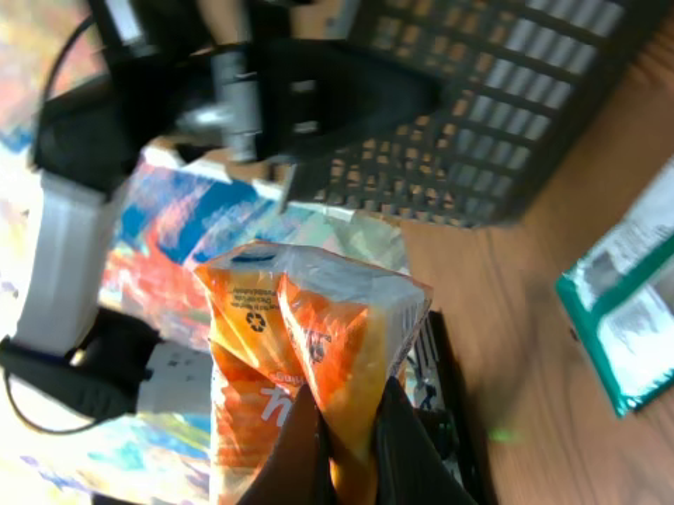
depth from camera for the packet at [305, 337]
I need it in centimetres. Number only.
9.0
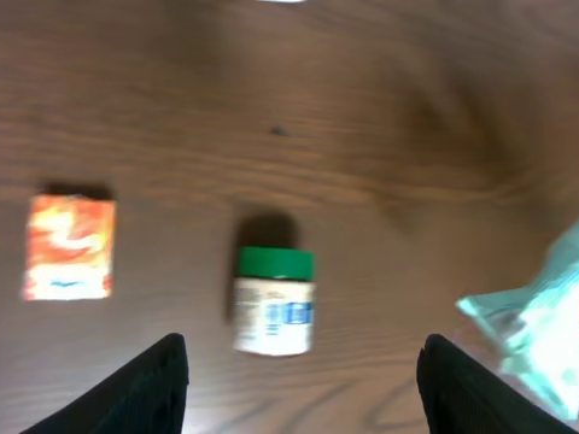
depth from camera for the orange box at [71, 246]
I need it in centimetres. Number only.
28.9
